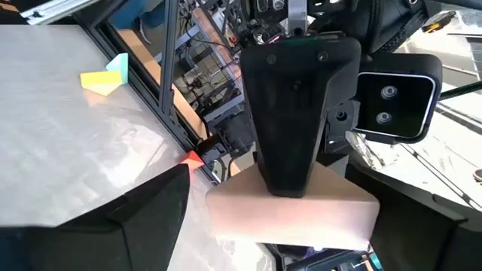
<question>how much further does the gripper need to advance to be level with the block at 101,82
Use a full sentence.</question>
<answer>The fingertips would draw level with the block at 101,82 after a forward move of 312 mm.</answer>
